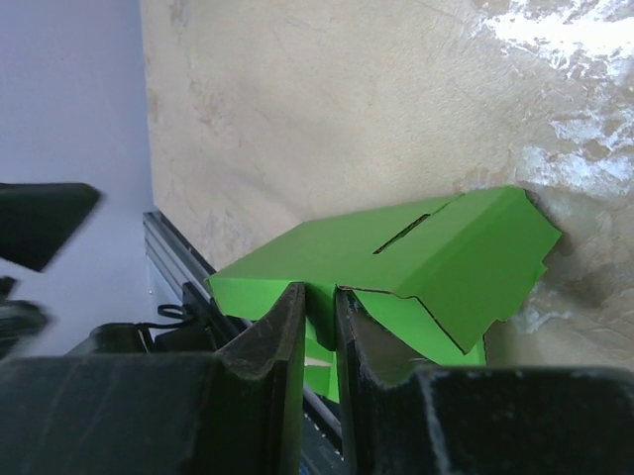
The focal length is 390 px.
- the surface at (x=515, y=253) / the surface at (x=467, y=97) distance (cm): 7.5
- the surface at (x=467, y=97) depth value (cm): 16.8
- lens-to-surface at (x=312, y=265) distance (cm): 16.1
